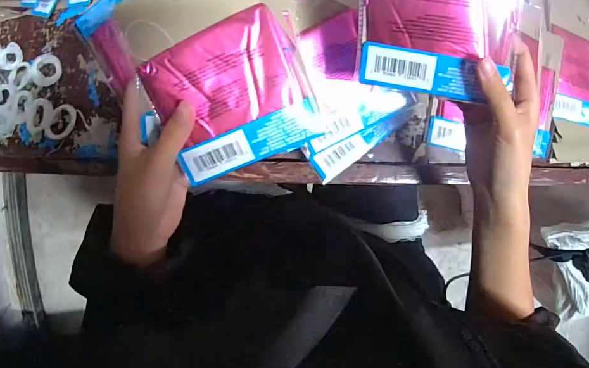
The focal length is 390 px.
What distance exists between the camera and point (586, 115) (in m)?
0.383

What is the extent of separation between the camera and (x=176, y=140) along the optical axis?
271 millimetres

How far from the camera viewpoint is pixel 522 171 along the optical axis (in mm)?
265

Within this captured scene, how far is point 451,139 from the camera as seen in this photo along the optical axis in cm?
39.3

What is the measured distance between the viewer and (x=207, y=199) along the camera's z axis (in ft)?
1.733

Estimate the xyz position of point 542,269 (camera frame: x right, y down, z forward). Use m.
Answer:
(0.515, 0.183, 0.679)

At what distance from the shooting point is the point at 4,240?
97.4cm

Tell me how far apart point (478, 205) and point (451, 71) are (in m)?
0.119

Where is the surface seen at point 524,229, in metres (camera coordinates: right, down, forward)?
(0.199, 0.042, 0.295)

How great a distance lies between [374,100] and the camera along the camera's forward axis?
0.351 metres

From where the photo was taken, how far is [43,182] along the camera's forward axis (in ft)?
3.572

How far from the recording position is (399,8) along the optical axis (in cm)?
24.7

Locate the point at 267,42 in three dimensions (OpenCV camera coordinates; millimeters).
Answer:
(-19, -102, 269)
